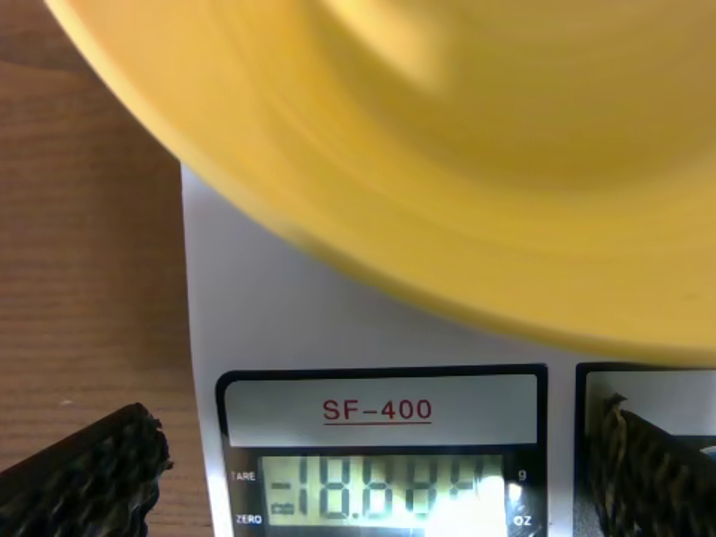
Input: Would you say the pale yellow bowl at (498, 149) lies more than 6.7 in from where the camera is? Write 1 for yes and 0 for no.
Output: 0
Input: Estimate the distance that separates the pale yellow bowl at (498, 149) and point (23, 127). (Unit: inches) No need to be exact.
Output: 5 in
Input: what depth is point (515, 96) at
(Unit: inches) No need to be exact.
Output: 3 in
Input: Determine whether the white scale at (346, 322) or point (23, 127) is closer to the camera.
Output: the white scale at (346, 322)
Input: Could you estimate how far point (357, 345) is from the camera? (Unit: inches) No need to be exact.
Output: 4 in
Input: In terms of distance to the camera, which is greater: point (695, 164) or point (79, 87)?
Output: point (79, 87)
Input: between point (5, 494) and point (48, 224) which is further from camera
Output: point (48, 224)
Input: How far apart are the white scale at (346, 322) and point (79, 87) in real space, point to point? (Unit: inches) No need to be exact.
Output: 4 in
